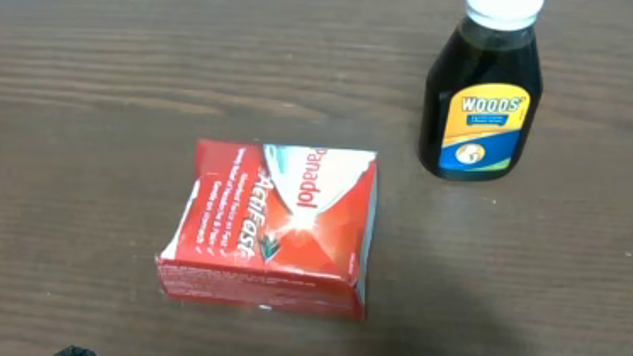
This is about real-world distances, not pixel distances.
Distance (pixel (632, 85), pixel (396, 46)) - 14.6 cm
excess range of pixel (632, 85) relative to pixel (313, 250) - 10.2 cm
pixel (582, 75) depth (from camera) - 32.9 cm
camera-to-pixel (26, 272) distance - 26.0 cm
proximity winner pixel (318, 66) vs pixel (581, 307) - pixel (581, 307)
